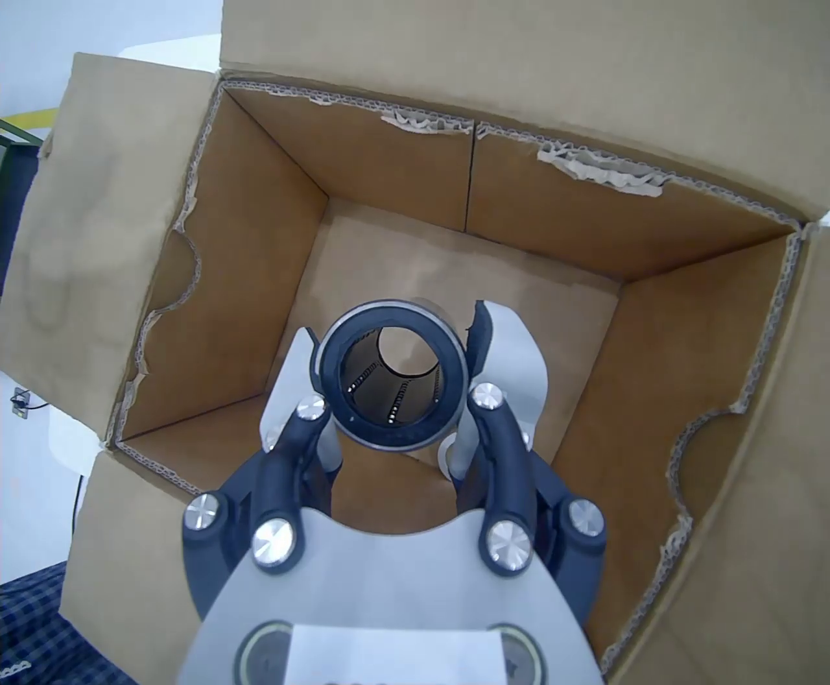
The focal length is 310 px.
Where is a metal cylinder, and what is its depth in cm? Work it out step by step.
Location: (395, 432)
Opposite edges: (352, 309), (435, 442)
Size in pixels = sqrt((435 - 352)^2 + (442 - 309)^2) = 157 px
Actual size ≈ 4.9 cm
Distance = focal length * actual size / size in pixels = 310 * 4.9 / 157 = 9.7 cm
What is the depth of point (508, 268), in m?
0.27
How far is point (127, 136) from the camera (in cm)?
16.5
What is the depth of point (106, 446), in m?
0.17
